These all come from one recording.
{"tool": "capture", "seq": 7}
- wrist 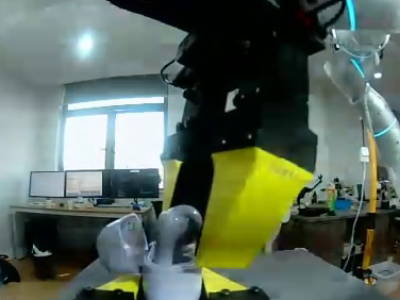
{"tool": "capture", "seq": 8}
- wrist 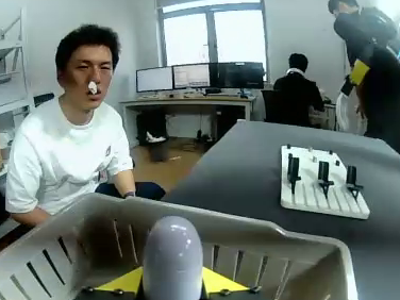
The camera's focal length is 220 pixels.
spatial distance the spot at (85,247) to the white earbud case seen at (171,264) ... 0.17 metres
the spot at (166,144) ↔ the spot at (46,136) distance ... 2.14 metres
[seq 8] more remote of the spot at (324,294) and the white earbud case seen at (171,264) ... the spot at (324,294)
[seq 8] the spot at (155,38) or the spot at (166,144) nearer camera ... the spot at (166,144)
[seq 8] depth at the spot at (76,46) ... 0.43 metres
